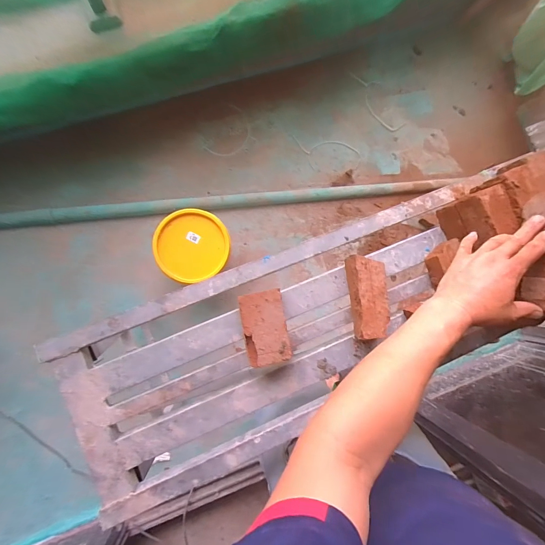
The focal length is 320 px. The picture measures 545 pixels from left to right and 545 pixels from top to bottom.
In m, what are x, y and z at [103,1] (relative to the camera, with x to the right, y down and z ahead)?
(-0.533, -0.857, 1.008)

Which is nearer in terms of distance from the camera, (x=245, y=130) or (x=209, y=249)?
(x=209, y=249)

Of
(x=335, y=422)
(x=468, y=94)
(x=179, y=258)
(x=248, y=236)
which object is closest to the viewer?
(x=335, y=422)

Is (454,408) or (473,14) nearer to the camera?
(454,408)

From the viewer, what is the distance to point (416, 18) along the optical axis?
1.328 meters

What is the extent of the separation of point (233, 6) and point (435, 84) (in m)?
0.954

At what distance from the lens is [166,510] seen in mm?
1072

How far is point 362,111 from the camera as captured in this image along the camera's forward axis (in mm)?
1367

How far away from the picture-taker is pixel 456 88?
1.440 m

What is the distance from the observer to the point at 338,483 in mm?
262

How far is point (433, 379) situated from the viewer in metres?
1.254

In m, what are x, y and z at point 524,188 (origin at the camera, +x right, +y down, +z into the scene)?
(0.366, -0.123, 0.464)

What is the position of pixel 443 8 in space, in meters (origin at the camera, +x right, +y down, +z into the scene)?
(0.703, -1.083, 1.311)

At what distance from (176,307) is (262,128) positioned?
3.582 ft

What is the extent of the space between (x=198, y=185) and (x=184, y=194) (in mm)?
70

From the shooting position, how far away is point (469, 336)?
0.554 m

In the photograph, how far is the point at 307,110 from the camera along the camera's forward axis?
136.3cm

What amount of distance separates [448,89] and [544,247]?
1399 millimetres

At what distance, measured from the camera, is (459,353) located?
21.75 inches

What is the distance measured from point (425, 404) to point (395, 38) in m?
1.472

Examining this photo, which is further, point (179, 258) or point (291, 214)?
point (291, 214)

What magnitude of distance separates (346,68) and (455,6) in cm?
47.6

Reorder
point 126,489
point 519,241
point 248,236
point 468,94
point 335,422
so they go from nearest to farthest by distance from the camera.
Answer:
point 335,422 → point 519,241 → point 126,489 → point 248,236 → point 468,94
